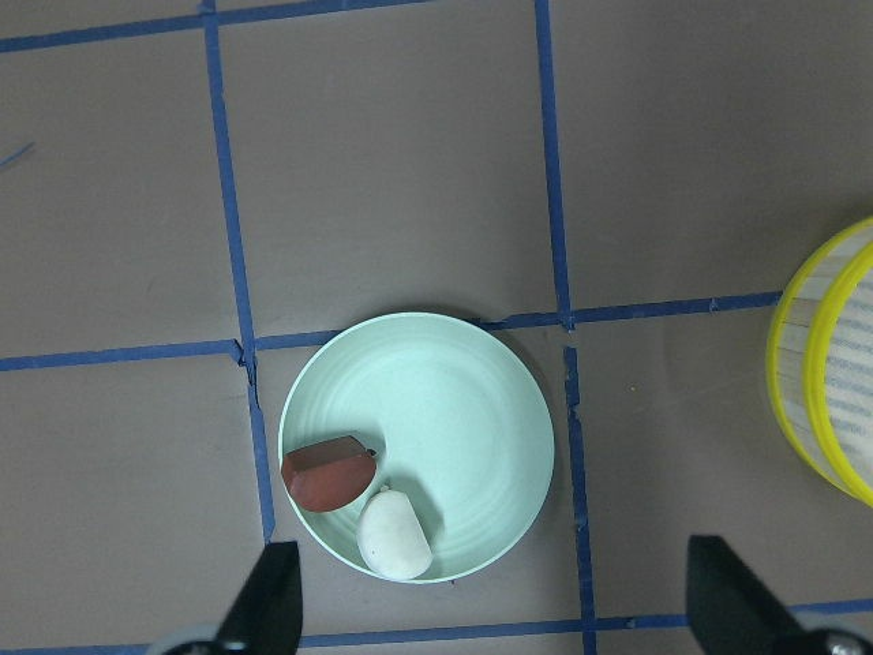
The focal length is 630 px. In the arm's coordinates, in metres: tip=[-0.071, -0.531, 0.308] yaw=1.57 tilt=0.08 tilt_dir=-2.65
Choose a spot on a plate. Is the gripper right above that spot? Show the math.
Plate: at (450, 410)
Spot straight below the gripper: (477, 389)
Error right in the image ≈ -0.020 m
Error up in the image ≈ -0.015 m
Image right, in the arm's axes = (cos(yaw), sin(yaw)) = (cos(1.57), sin(1.57)) = (0.001, 1.000)
Image up, in the arm's axes = (-sin(yaw), cos(yaw)) = (-1.000, 0.001)
Move = error right · image right + error up · image up = -0.020 · (0.001, 1.000) + (-0.015) · (-1.000, 0.001) = (0.015, -0.020) m
Goal = tip + move = (-0.071, -0.531) + (0.015, -0.020) = (-0.056, -0.551) m
Length of the move = √(0.015² + (-0.020)²) = 0.025 m
Lined up (within 0.02 m)? 0.025 ≥ 0.02, so no
